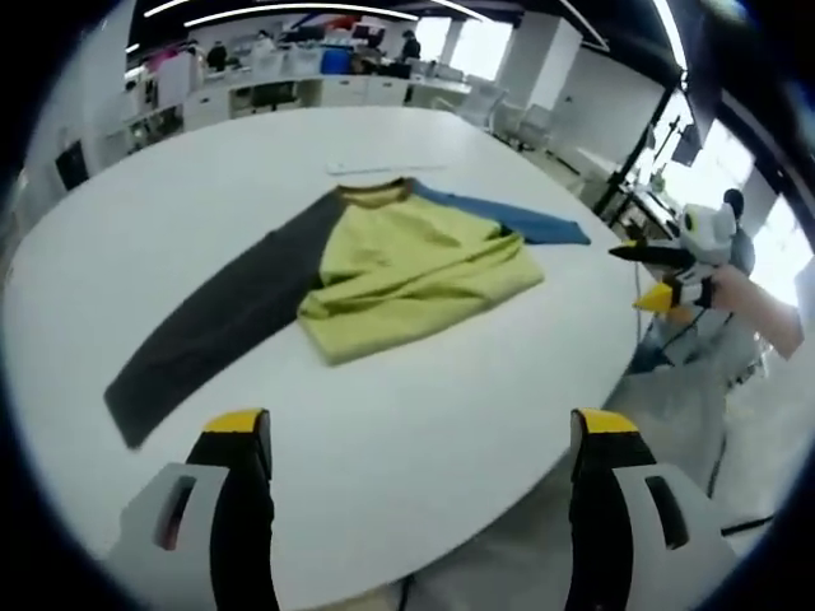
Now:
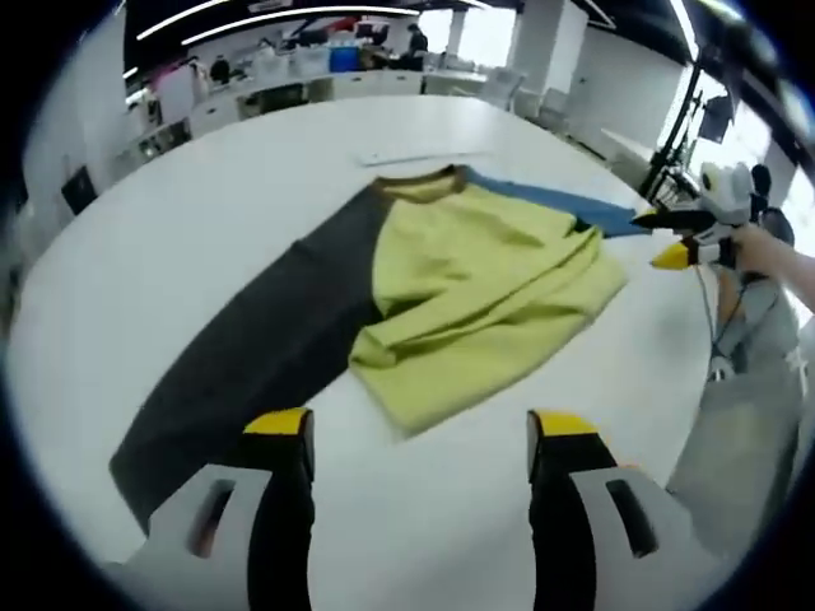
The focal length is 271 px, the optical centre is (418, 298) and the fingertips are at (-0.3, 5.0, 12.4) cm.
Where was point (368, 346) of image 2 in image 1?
[311, 303]
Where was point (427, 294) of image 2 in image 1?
[357, 273]
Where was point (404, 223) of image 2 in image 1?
[352, 222]
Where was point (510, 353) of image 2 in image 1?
[411, 318]
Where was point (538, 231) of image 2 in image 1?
[459, 234]
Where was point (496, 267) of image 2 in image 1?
[414, 258]
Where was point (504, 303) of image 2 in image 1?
[413, 283]
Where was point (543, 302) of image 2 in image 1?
[444, 285]
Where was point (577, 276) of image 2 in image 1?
[484, 270]
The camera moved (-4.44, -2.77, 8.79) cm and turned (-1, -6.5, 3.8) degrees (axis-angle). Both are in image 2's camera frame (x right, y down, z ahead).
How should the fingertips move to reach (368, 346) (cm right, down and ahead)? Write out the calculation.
Match in image 1: (311, 303)
Lens distortion: small
Corrected for the turn = (311, 303) rotated by (1, 6.5, -3.8) degrees = (346, 304)
Parallax in y = 304 - 346 = -42 px
Pixels from centre = 304 - 298 = 6 px
Depth = (focal length × move down - pixels from centre × move ahead) / parallax = (271 × (-2.77) - 6 × 8.79) / (-42) = (-750.67 - 52.74) / (-42) = -803.41 / (-42) = 19.1 cm
Right of the camera = (x - centre x) × depth / focal length = (368 - 418) × 19.1 / 271 = -3.5 cm
Down from the camera = (y - centre y) × depth / focal length = (346 - 298) × 19.1 / 271 = 3.4 cm
Offset = (right, down, depth) - fingertips = (-3.5, 3.4, 19.1) - (-0.3, 5.0, 12.4) = (-3.2, -1.6, 6.7) cm
Between the fingers? no
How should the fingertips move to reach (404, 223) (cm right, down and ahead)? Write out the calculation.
Match in image 1: (352, 222)
Lens distortion: too large to triangulate
Depth ≈ 29.1 cm
Right of the camera ≈ -1.6 cm
Down from the camera ≈ -8.3 cm
Offset = (right, down, depth) - fingertips = (-1.6, -8.3, 29.1) - (-0.3, 5.0, 12.4) = (-1.3, -13.3, 16.7) cm
Between the fingers? no
